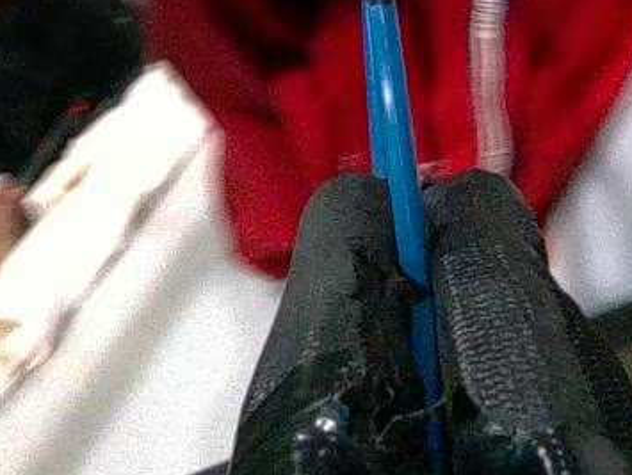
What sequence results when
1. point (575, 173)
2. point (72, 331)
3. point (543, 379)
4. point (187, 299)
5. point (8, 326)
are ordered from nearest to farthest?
point (543, 379) → point (575, 173) → point (187, 299) → point (72, 331) → point (8, 326)

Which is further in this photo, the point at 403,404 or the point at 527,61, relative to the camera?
the point at 527,61

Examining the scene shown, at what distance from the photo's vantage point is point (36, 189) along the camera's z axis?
0.680 metres

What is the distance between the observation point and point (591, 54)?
0.204 meters

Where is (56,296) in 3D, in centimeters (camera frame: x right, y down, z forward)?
(-18.1, 4.0, 52.5)

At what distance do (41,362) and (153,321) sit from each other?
129mm

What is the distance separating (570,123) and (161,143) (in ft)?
1.428

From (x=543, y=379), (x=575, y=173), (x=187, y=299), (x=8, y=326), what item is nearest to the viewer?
(x=543, y=379)

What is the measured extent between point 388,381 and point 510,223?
2.3cm

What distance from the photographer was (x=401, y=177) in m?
0.080

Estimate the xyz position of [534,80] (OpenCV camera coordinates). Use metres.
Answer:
(0.066, -0.047, 0.208)

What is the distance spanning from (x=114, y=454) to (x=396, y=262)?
27.3 cm

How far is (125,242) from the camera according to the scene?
1.582ft

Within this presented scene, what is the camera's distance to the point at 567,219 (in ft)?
0.639

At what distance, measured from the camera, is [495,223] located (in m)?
0.074

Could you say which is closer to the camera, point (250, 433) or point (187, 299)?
point (250, 433)

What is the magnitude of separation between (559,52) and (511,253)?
157 millimetres

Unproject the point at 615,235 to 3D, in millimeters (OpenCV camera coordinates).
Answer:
(77, 0, 180)

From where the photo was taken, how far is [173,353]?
1.093ft

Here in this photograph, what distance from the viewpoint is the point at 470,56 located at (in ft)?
0.691

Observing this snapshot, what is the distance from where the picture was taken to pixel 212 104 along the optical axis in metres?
0.253

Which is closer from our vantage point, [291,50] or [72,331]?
[291,50]

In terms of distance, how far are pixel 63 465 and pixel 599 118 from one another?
0.929 feet
